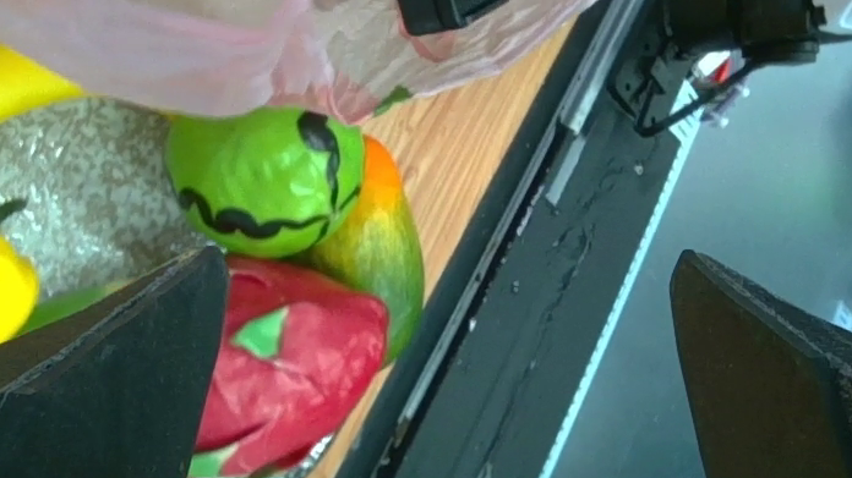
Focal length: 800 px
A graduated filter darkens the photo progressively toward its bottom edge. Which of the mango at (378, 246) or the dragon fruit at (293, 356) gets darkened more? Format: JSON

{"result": "the dragon fruit"}

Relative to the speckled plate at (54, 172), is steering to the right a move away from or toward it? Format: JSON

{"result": "away from"}

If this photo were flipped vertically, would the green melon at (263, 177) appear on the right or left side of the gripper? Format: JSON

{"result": "left"}

